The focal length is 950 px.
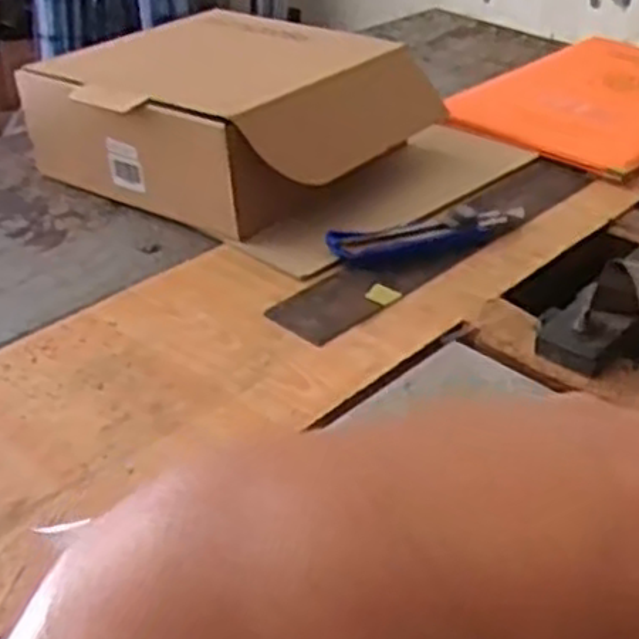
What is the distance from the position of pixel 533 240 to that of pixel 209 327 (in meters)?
0.288

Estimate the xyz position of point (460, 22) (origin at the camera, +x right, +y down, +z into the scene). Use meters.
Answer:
(0.215, -0.452, 1.420)

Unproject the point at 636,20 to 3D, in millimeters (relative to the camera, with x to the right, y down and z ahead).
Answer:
(617, -582, 1786)

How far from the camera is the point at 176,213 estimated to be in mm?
851

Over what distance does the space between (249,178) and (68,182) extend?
0.241m

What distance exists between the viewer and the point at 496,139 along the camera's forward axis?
0.938 meters

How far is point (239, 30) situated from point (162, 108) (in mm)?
213

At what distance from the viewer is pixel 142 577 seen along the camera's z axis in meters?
0.142

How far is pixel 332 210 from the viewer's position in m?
0.815

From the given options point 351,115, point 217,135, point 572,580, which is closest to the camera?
point 572,580

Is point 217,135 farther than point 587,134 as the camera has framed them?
No

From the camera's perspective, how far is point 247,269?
0.774 meters

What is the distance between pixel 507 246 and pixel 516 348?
0.489ft

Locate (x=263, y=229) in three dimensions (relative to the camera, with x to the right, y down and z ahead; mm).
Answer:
(-46, -75, 798)

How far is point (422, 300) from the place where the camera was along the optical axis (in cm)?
72.7

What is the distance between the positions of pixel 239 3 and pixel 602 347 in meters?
1.905

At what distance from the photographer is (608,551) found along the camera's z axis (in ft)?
0.409

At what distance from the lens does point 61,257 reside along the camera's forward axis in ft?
2.679

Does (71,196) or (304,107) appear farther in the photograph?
(71,196)

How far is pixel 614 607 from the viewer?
12.2cm

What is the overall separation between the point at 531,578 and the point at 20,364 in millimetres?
598

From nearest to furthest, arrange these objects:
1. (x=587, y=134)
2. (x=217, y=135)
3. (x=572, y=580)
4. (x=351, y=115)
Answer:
(x=572, y=580), (x=217, y=135), (x=351, y=115), (x=587, y=134)

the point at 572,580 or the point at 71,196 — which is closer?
the point at 572,580
